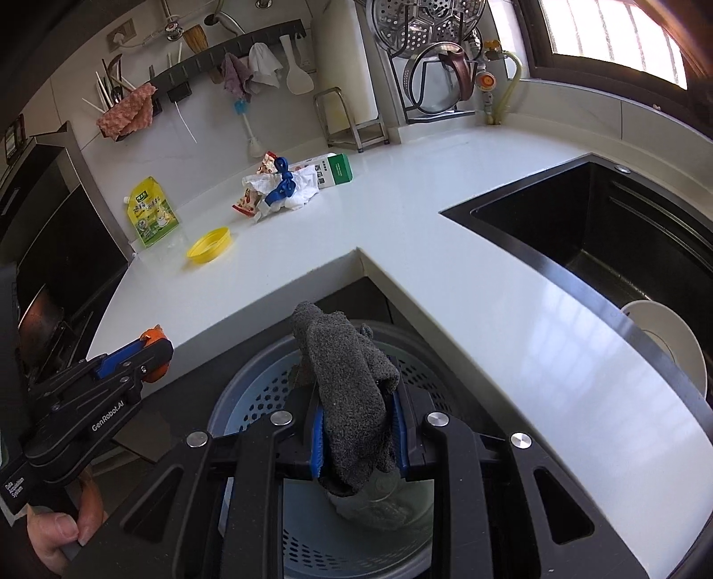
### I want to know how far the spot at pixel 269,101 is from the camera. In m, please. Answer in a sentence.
The spot at pixel 269,101 has a depth from the camera of 0.568 m.

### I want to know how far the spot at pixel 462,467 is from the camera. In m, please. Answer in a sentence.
The spot at pixel 462,467 has a depth from the camera of 0.056 m.

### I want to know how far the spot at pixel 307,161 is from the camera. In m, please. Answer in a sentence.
The spot at pixel 307,161 has a depth from the camera of 0.405 m.

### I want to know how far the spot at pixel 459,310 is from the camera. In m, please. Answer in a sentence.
The spot at pixel 459,310 has a depth from the camera of 0.176 m.

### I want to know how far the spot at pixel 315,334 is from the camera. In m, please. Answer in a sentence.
The spot at pixel 315,334 has a depth from the camera of 0.100 m.

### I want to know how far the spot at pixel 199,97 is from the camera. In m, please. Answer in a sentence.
The spot at pixel 199,97 has a depth from the camera of 0.478 m.

